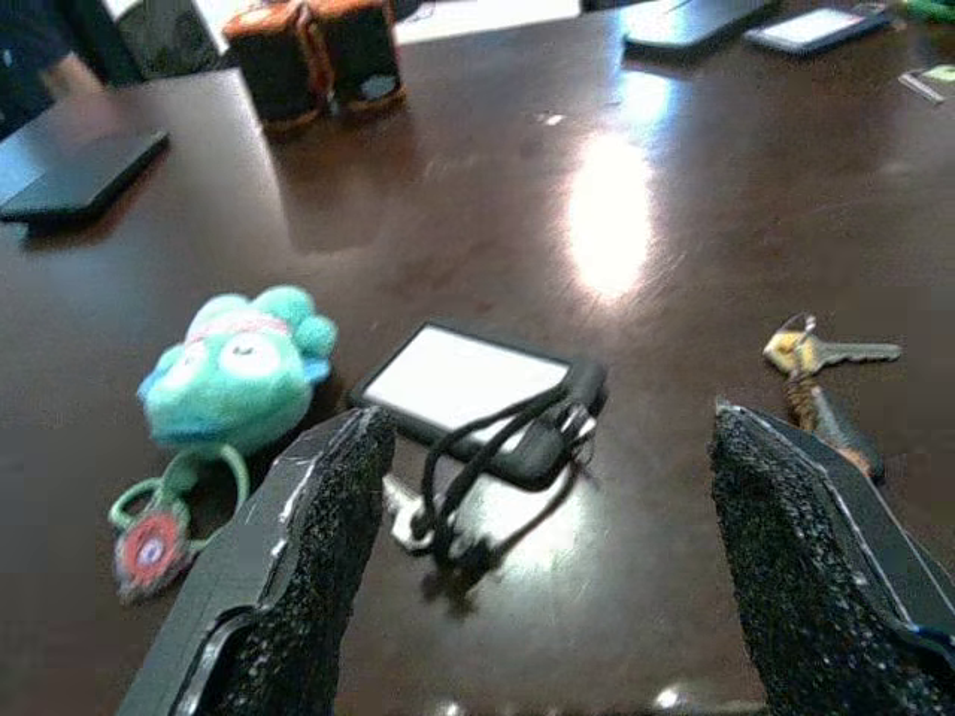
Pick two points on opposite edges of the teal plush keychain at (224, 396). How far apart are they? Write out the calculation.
True size ~ 13.4 cm
Endpoints: (115, 550), (300, 290)
Size in the image = sqrt((300 - 115)**2 + (550 - 290)**2) = 319 px
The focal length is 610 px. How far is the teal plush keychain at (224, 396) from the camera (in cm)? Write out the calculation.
Depth = focal length * true size / size in the image = 610 * 13.4 / 319 = 25.6 cm
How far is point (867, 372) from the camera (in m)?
0.243
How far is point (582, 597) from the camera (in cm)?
19.5
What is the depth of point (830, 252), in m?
0.305
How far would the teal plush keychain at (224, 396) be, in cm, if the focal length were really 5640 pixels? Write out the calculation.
Depth = focal length * true size / size in the image = 5640 * 13.4 / 319 = 236.9 cm
